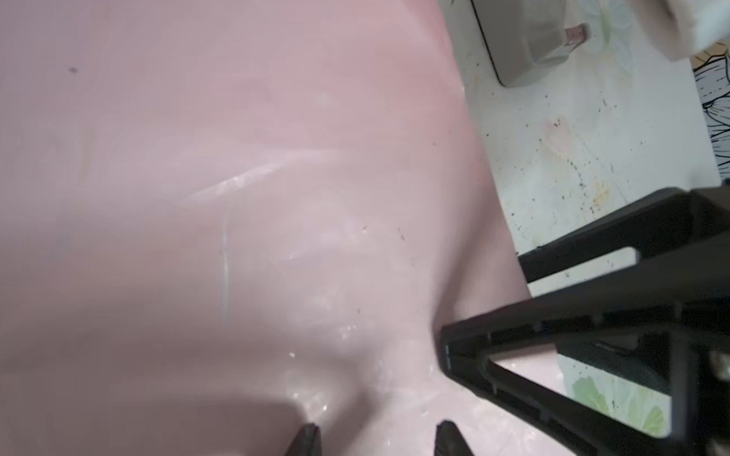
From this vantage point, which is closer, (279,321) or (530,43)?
(279,321)

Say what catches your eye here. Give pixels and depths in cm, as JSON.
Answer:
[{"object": "grey tape dispenser", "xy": [511, 1], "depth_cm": 23.3}]

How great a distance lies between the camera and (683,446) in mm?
84

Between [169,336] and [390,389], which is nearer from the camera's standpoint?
[169,336]

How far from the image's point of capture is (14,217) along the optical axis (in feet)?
0.217

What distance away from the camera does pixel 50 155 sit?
69 mm

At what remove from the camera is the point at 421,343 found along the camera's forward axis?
11.3 centimetres

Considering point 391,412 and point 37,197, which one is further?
point 391,412

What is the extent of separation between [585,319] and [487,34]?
21.8 cm

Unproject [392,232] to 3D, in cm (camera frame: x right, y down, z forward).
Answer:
(0.8, 0.1, 11.0)

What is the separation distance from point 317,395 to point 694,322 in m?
0.086

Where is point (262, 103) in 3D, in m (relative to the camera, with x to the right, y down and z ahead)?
(-0.024, -0.027, 0.088)

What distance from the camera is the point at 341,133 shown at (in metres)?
0.104

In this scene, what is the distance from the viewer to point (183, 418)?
0.080m

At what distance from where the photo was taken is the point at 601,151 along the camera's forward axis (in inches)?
12.38

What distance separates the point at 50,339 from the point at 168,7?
67 mm

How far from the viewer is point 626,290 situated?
0.081 meters

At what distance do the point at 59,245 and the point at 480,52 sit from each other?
25.4 centimetres
